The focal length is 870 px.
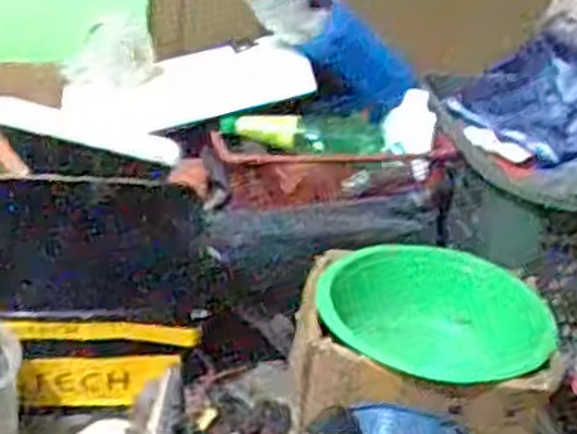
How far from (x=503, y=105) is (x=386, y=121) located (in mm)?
308

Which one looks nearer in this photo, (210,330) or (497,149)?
(210,330)

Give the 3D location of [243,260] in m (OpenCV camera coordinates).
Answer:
(-0.061, 0.059, 1.180)

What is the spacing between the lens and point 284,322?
1194 mm

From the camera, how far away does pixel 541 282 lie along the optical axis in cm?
118.9

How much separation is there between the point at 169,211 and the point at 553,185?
485mm

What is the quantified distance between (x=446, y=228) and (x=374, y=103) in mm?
206

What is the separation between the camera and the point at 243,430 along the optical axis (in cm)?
108.8

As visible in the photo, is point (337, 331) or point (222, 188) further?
point (222, 188)

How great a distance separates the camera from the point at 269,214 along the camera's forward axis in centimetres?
119.6

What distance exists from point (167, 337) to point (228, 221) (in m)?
0.185

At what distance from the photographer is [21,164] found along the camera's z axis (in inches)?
40.55

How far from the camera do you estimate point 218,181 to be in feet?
3.861

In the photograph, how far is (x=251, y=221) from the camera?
3.883 ft

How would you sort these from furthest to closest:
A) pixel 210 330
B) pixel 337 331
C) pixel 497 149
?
1. pixel 497 149
2. pixel 210 330
3. pixel 337 331

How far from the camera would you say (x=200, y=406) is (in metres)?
1.056

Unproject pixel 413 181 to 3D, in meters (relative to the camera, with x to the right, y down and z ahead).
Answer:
(0.175, -0.050, 1.230)

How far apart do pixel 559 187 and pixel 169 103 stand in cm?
51.4

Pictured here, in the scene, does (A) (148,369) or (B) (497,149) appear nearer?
(A) (148,369)

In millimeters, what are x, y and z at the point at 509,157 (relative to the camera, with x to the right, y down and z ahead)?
(311, -84, 1248)

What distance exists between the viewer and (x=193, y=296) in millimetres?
1113

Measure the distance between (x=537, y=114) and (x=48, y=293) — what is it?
81.1 cm

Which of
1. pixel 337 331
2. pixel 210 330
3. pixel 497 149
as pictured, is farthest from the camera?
pixel 497 149
